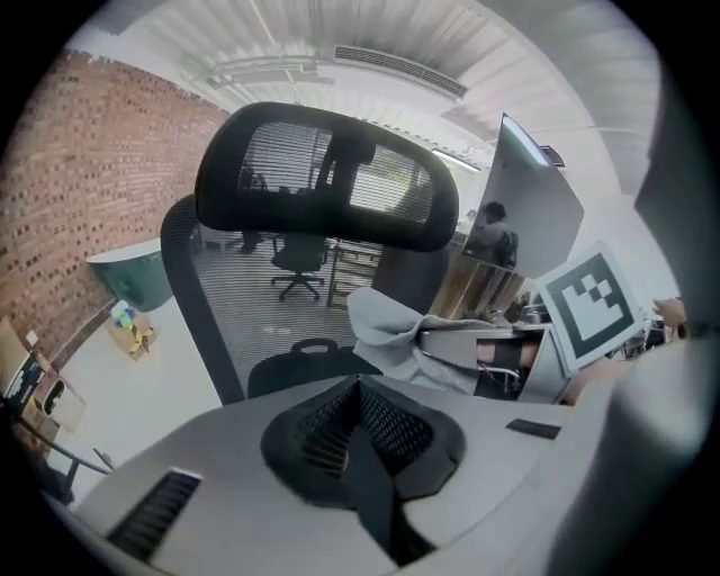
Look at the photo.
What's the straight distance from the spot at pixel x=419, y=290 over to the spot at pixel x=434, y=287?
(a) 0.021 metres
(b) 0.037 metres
b

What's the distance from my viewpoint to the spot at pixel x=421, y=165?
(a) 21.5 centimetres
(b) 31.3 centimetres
a

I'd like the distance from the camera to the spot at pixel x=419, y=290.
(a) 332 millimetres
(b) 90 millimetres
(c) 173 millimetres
a

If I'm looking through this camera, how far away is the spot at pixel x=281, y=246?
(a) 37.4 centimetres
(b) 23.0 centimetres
b

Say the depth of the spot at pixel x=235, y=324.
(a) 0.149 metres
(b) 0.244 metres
b

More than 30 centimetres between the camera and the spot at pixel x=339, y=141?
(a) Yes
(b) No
b

